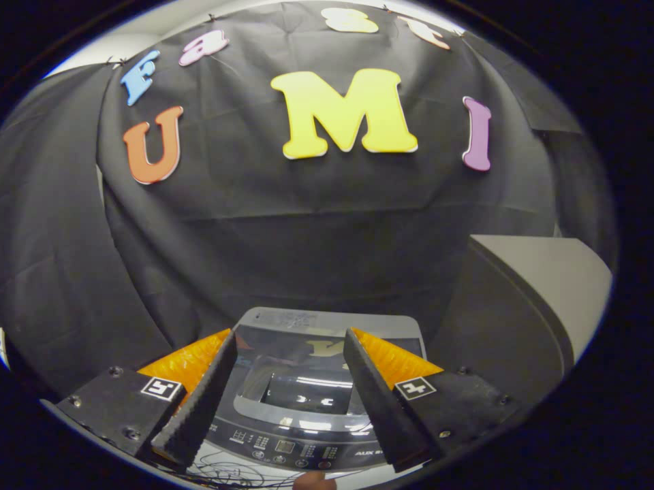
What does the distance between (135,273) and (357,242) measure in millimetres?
750

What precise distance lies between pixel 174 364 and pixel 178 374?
12mm

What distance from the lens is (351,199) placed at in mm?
512

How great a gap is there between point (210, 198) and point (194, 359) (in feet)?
1.775

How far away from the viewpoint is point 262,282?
1.947 feet

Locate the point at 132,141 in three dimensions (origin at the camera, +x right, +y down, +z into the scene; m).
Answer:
(-0.614, -0.404, 0.414)

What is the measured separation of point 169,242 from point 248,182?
0.334 metres

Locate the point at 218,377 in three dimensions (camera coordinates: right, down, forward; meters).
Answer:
(-0.056, 0.085, 0.088)

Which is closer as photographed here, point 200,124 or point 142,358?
point 200,124

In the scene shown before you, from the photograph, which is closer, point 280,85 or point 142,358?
point 280,85

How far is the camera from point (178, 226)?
1.787 ft

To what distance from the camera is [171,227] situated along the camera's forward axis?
1.776 feet

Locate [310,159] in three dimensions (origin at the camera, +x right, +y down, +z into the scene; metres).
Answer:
(-0.032, -0.233, 0.485)

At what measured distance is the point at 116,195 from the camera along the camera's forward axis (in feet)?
1.468

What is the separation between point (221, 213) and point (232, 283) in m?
0.243

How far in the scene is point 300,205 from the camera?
523 millimetres

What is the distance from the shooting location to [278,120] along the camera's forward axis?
44.5cm

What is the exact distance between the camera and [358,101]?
0.418 m

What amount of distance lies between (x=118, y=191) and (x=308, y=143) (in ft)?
2.072

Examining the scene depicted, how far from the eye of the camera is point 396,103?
410 millimetres
